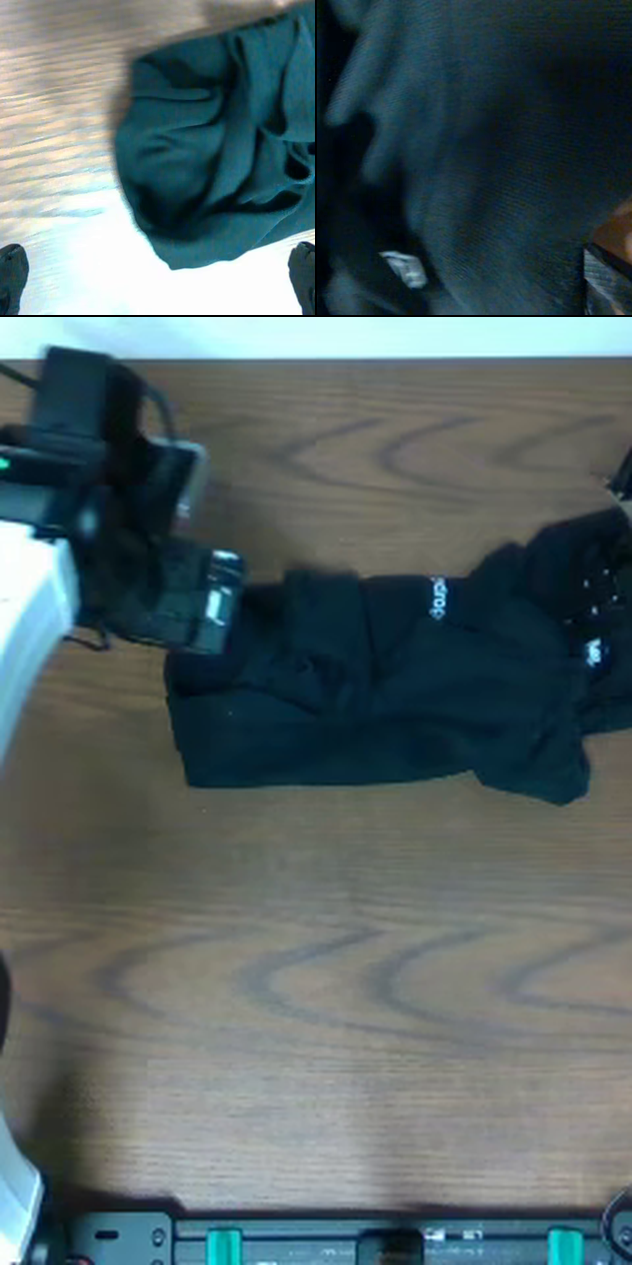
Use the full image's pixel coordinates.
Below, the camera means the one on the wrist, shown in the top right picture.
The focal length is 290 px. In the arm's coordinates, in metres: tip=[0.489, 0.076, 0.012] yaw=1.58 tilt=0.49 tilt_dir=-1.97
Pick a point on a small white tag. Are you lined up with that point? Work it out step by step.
Small white tag: at (402, 266)
Where the gripper would land: (444, 251)
Error right in the image ≈ -0.017 m
Error up in the image ≈ -0.010 m
Image right, in the arm's axes = (cos(yaw), sin(yaw)) = (cos(1.58), sin(1.58)) = (-0.009, 1.000)
Image up, in the arm's axes = (-sin(yaw), cos(yaw)) = (-1.000, -0.009)
Move = error right × image right + error up × image up = -0.017 × (-0.009, 1.000) + (-0.010) × (-1.000, -0.009) = (0.010, -0.017) m
Goal = tip + move = (0.489, 0.076) + (0.010, -0.017) = (0.499, 0.059) m
Length of the move = √(0.010² + (-0.017)²) = 0.01972 m
Lined up (within 0.02 m)? 0.01972 < 0.02, so yes
